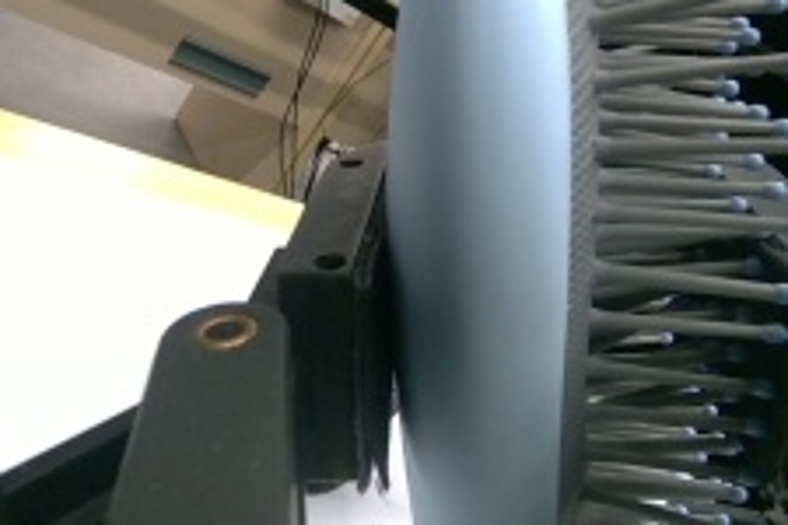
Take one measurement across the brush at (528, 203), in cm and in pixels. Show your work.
Physical size ≈ 4.6 cm
Edges: (386, 197), (781, 214)
Size in the image = √((781 - 386)² + (214 - 197)²) = 395 px
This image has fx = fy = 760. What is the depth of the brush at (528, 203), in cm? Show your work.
Depth = focal length · physical size / size in the image = 760 · 4.6 / 395 = 8.9 cm
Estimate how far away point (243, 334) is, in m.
0.072
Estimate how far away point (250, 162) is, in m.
1.867
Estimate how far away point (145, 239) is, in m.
0.410
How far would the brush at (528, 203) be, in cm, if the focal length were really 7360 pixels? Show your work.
Depth = focal length · physical size / size in the image = 7360 · 4.6 / 395 = 85.7 cm
